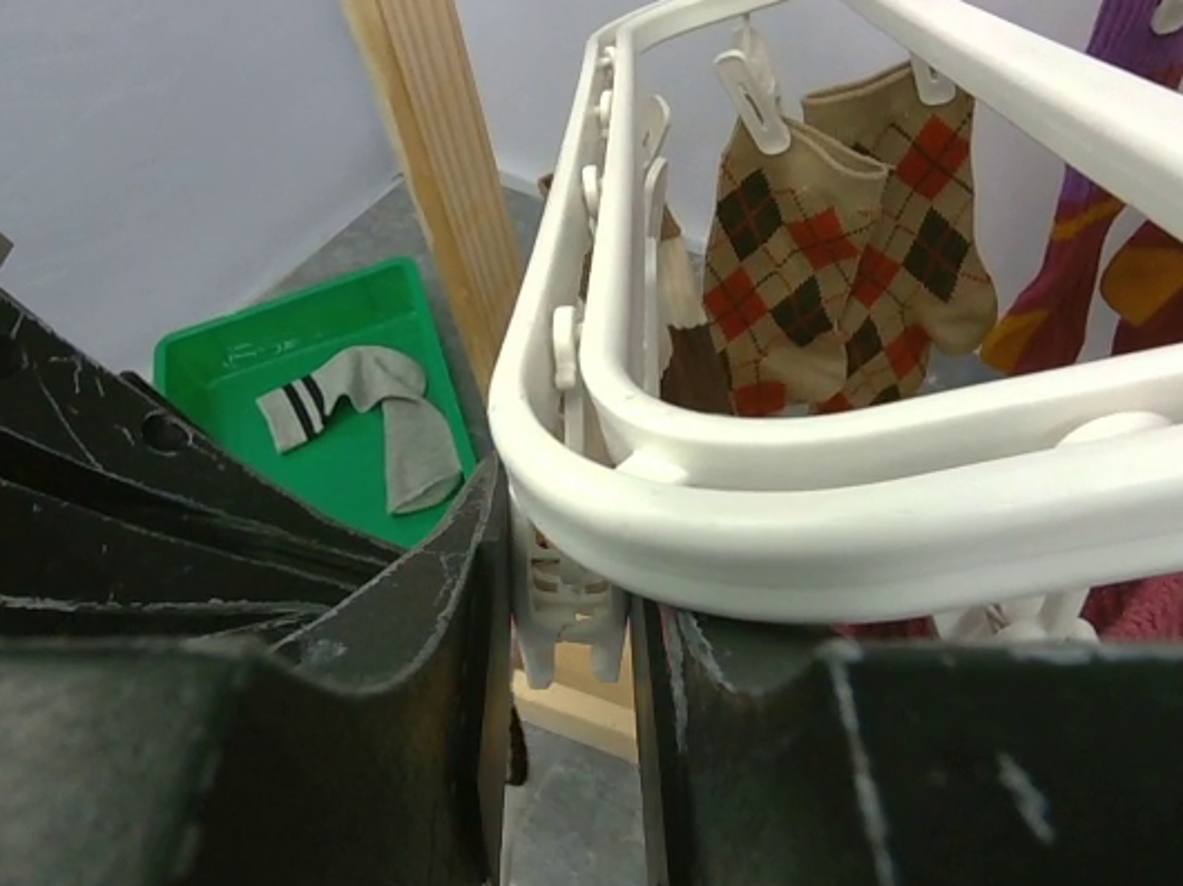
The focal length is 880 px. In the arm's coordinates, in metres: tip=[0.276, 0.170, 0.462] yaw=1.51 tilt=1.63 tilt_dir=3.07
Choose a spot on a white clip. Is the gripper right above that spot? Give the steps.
White clip: pixel (572, 608)
Spot straight below the gripper: (573, 486)
Offset right in the picture ≈ 0.001 m
Offset up in the picture ≈ -0.027 m
Picture right, in the arm's axes = (cos(yaw), sin(yaw)) = (cos(1.51), sin(1.51)) = (0.061, 0.998)
Picture up, in the arm's axes = (-sin(yaw), cos(yaw)) = (-0.998, 0.061)
Move = offset right × picture right + offset up × picture up = 0.001 × (0.061, 0.998) + (-0.027) × (-0.998, 0.061) = (0.027, -0.001) m
New position = tip + move = (0.276, 0.170) + (0.027, -0.001) = (0.303, 0.169) m
Length of the move = √(0.027² + (-0.001)²) = 0.027 m
Lined up (within 0.02 m)? 0.027 ≥ 0.02, so no
